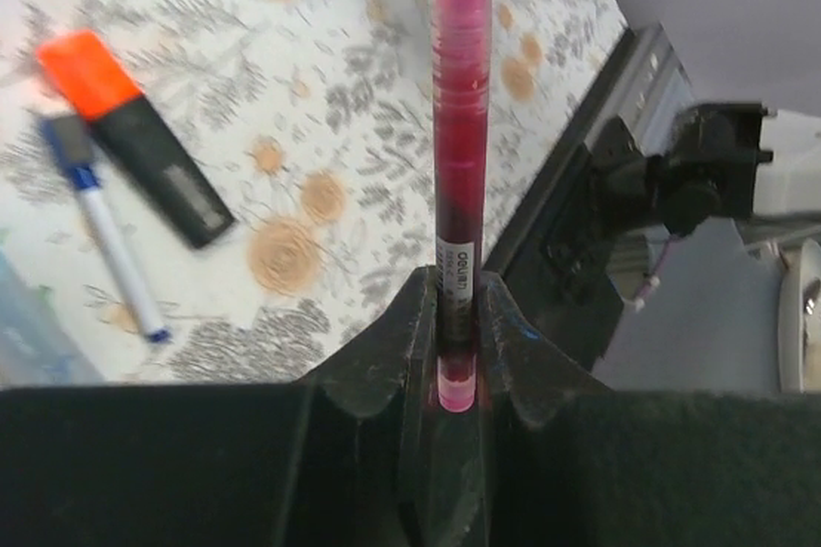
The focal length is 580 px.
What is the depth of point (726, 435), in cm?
3.2
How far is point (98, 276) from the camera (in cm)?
24.5
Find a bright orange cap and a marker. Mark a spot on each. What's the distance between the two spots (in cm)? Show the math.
Bright orange cap: at (77, 60), depth ~ 24.2 cm
Marker: at (64, 132), depth ~ 23.5 cm
Difference across the image ~ 3.1 cm
Depth difference = 24.2 - 23.5 = 0.7 cm
Distance = sqrt(difference across the image**2 + depth difference**2) = sqrt(3.1**2 + 0.7**2) = 3.2 cm
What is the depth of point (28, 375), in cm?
21.3
